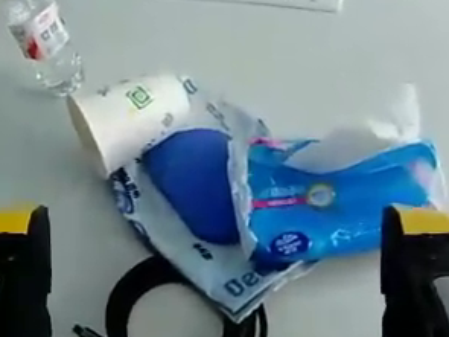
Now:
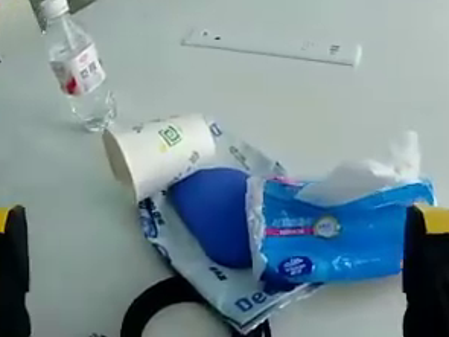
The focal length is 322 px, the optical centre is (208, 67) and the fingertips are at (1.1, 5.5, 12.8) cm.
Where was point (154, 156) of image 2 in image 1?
[123, 122]
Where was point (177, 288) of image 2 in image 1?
[159, 270]
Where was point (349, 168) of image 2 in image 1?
[346, 130]
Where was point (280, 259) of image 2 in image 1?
[272, 237]
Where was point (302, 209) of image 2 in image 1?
[292, 177]
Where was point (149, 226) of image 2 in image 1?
[124, 200]
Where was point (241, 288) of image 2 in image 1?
[229, 268]
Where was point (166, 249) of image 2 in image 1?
[144, 226]
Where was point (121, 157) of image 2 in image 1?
[86, 127]
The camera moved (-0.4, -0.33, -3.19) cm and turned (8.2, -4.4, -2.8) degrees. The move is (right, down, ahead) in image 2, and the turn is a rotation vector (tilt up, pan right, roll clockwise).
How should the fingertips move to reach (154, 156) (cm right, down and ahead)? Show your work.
In image 1: (123, 122)
Lens distortion: too large to triangulate
Depth by eye ~ 25.0 cm
Right of the camera ~ -4.3 cm
Down from the camera ~ 7.2 cm
From the fingertips = (right, down, depth) - fingertips = (-4.3, 7.2, 25.0) - (1.1, 5.5, 12.8) = (-5.4, 1.7, 12.2) cm
Between the fingers? no
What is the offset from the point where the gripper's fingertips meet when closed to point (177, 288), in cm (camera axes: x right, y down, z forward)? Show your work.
In image 1: (159, 270)
Lens distortion: too large to triangulate
Depth by eye ~ 20.5 cm
Right of the camera ~ -2.4 cm
Down from the camera ~ 17.1 cm
From the fingertips = (right, down, depth) - fingertips = (-2.4, 17.1, 20.5) - (1.1, 5.5, 12.8) = (-3.5, 11.6, 7.7) cm
Between the fingers? no
